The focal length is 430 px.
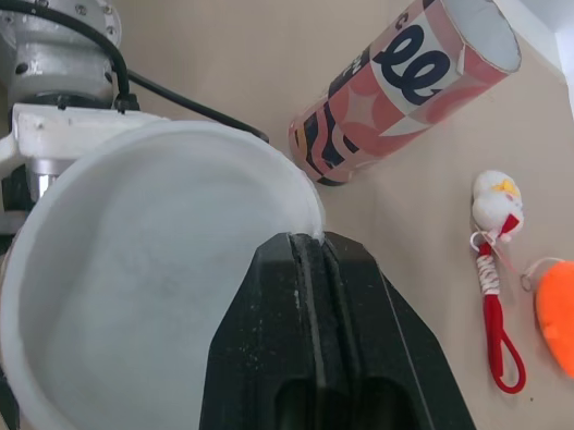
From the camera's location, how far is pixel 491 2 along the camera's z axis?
25.4 centimetres

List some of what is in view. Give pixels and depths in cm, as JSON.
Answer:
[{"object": "lid", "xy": [139, 306], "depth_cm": 9.8}]

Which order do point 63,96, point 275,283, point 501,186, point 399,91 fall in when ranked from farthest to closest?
point 501,186, point 399,91, point 63,96, point 275,283

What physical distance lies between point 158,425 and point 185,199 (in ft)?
0.161

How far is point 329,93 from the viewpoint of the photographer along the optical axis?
0.287m

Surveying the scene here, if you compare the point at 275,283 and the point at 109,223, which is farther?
the point at 109,223

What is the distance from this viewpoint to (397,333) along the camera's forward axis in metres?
0.064

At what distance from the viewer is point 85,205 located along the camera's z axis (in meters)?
0.084

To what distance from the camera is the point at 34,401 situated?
0.072m

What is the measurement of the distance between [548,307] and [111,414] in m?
0.423

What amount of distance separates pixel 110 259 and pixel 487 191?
38.9cm

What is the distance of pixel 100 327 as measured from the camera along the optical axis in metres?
0.091

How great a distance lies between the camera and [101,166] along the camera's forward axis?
0.082m

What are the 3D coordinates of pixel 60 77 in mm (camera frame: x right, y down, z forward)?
(-101, -61, 186)

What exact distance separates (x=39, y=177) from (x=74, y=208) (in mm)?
89

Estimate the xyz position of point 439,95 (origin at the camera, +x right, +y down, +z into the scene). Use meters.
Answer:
(0.084, -0.066, 0.238)

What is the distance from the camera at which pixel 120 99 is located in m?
0.211

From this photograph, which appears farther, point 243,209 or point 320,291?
point 243,209
